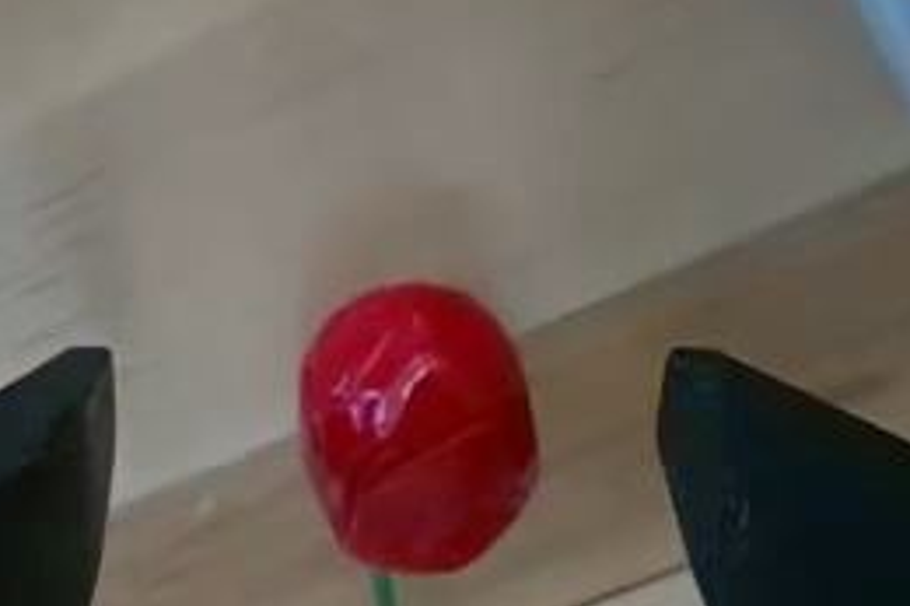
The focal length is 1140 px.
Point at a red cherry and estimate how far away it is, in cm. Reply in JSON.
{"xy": [414, 380], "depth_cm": 9.8}
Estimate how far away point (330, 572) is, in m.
0.133
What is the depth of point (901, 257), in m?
0.111
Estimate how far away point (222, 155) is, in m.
0.102
